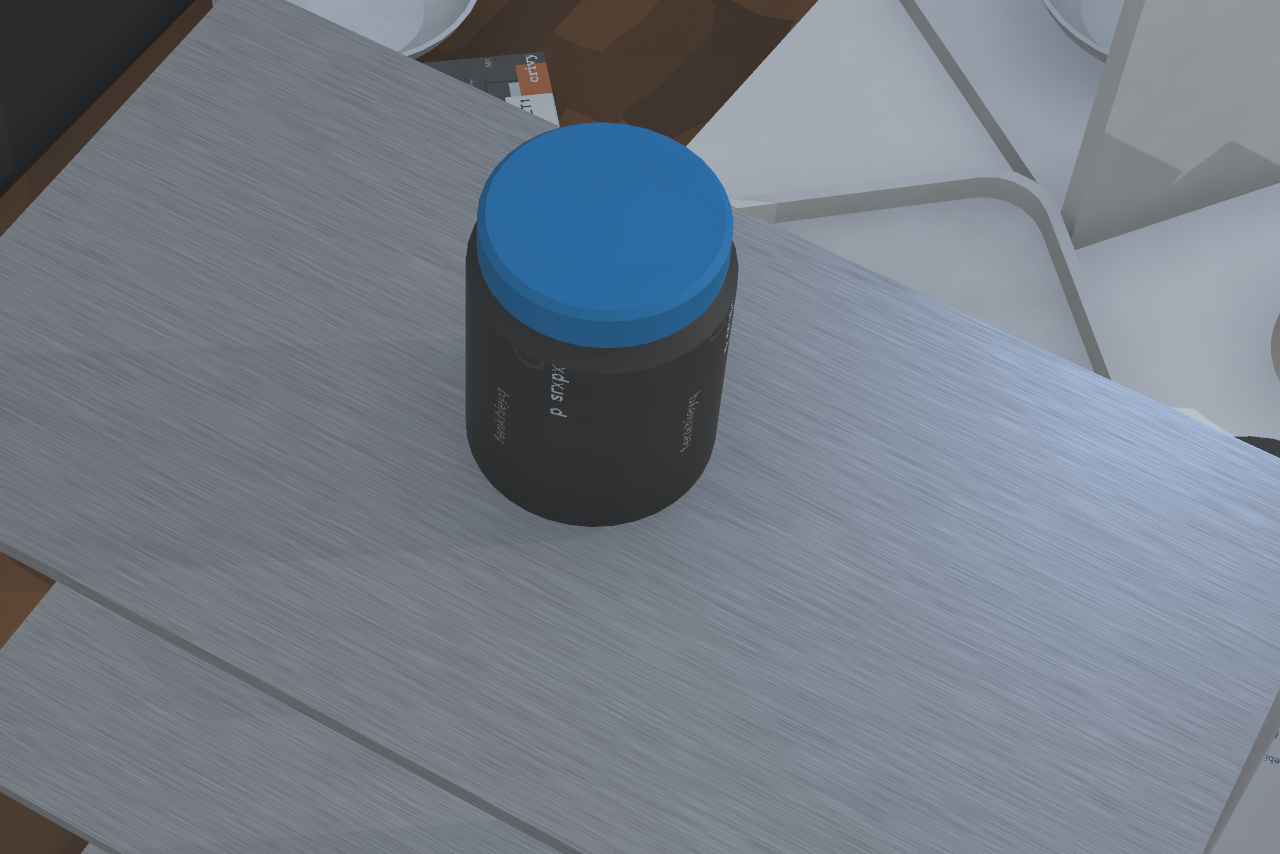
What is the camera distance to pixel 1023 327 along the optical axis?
1.215 m

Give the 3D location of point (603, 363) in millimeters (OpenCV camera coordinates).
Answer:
(-9, -16, 642)

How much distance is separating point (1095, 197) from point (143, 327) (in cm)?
60.3

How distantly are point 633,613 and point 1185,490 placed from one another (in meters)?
0.164

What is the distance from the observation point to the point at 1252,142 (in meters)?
1.237

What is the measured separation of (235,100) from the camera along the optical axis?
2.593 feet

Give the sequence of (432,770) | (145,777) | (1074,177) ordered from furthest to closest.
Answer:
(1074,177) → (145,777) → (432,770)

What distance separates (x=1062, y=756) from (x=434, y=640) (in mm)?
170

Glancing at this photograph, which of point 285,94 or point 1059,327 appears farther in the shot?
point 1059,327

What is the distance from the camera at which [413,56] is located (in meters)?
1.255

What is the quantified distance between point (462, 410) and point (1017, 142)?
60.5 centimetres

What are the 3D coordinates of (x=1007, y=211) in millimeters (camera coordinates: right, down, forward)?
(180, -106, 1255)

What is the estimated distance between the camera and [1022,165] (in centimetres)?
126.3

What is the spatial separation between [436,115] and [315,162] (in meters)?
0.041

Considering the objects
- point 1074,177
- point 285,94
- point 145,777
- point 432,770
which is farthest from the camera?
point 1074,177

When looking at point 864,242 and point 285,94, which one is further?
point 864,242

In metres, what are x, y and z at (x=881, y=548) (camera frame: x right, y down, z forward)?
(0.067, 0.034, 0.710)

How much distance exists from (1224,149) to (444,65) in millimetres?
379

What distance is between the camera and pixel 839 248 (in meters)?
1.236

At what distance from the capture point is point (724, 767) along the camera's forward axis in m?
0.668

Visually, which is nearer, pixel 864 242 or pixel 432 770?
pixel 432 770

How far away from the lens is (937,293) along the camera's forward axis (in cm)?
122.3

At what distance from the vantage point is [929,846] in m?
0.659
